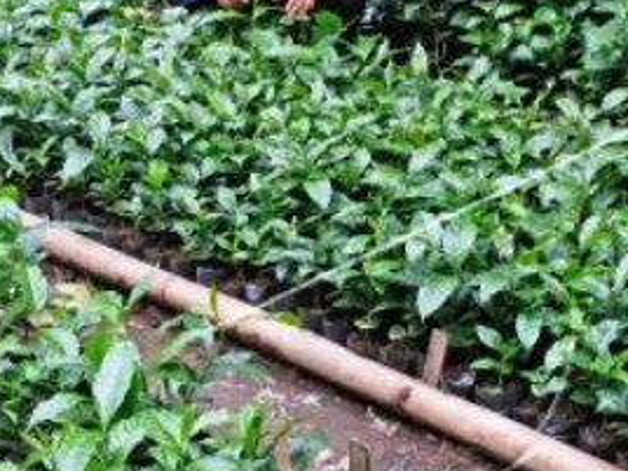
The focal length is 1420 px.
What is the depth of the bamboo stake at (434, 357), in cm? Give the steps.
Edges: (442, 329), (428, 384)
True size: about 15.0 cm
Size in the image = sqrt((442 - 428)^2 + (384 - 329)^2) = 57 px
Distance from the camera = focal length * true size / size in the image = 1420 * 15.0 / 57 = 373.7 cm
